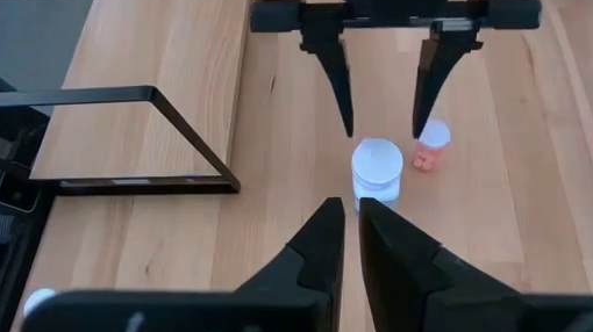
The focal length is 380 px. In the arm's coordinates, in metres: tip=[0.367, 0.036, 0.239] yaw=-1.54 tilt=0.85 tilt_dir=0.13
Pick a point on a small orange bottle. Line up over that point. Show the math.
Small orange bottle: at (431, 145)
Where the gripper would land: (361, 307)
Gap right in the image ≈ 0.067 m
Gap up in the image ≈ 0.119 m
Image right, in the arm's axes = (cos(yaw), sin(yaw)) = (cos(-1.54), sin(-1.54)) = (0.031, -1.000)
Image up, in the arm's axes = (-sin(yaw), cos(yaw)) = (1.000, 0.031)
Move = gap right · image right + gap up · image up = 0.067 · (0.031, -1.000) + 0.119 · (1.000, 0.031) = (0.121, -0.063) m
Target = tip + move = (0.367, 0.036) + (0.121, -0.063) = (0.488, -0.027) m
Length of the move = √(0.121² + (-0.063)²) = 0.136 m
Lined up before moving (within 0.02 m)? 0.136 ≥ 0.02, so no
